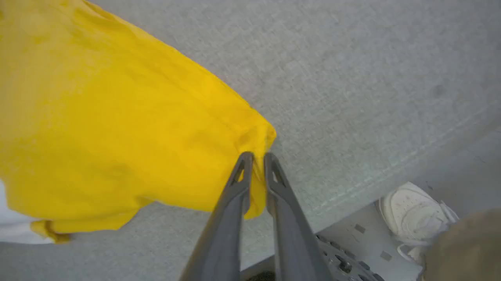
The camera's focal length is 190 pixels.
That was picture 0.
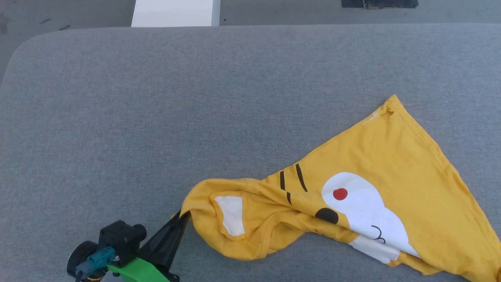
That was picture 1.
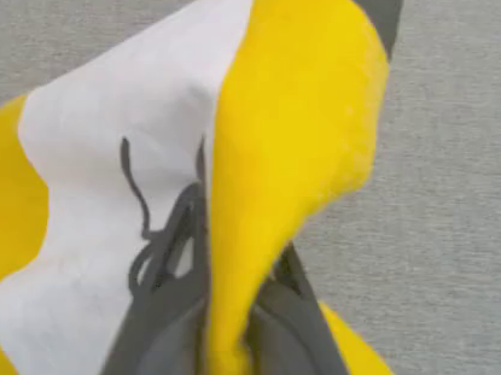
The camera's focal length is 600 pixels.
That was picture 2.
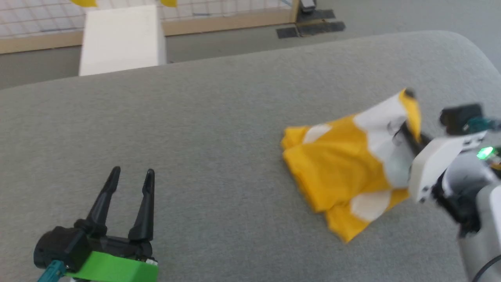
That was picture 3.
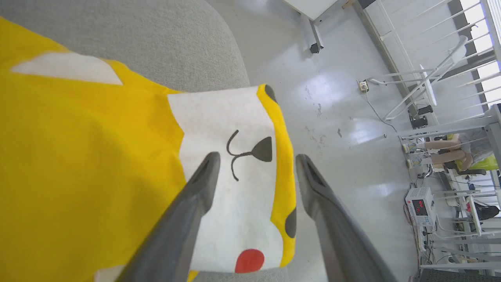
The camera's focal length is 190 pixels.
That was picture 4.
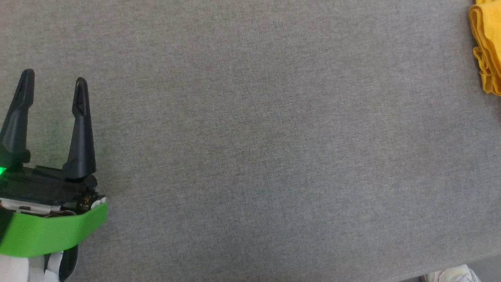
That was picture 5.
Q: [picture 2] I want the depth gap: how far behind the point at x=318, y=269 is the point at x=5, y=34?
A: 4.2 cm
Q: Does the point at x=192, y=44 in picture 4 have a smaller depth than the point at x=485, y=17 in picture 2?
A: yes
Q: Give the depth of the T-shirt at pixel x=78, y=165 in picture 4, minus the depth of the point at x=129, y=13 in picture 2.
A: -18.6 cm
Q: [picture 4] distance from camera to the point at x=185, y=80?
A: 21.5 cm
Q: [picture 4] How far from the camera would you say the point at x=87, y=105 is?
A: 12.6 cm
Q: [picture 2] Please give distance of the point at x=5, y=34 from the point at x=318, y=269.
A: 18.7 cm
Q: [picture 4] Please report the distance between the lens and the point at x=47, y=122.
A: 10.6 cm
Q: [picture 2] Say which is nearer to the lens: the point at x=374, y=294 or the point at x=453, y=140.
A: the point at x=374, y=294
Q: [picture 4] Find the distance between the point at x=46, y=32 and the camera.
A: 13.9 cm
